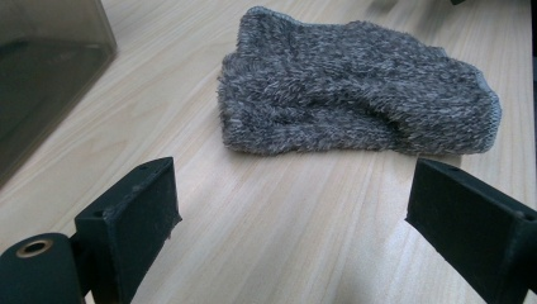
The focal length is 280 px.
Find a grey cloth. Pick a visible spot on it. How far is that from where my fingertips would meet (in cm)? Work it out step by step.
Where the fingertips would meet: pixel (291, 170), depth: about 11.4 cm
Grey cloth: pixel (331, 86), depth: about 16.8 cm
Ahead = object depth - fingertip depth = 16.8 - 11.4 = 5.4 cm
Right of the fingertips: about 2.9 cm
Down from the fingertips: about -4.7 cm
Straight-line distance = sqrt(ahead^2 + right^2 + down^2) = sqrt(5.4^2 + 2.9^2 + (-4.7)^2) = 7.7 cm
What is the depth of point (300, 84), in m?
0.170
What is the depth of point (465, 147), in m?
0.152
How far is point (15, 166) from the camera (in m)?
0.173
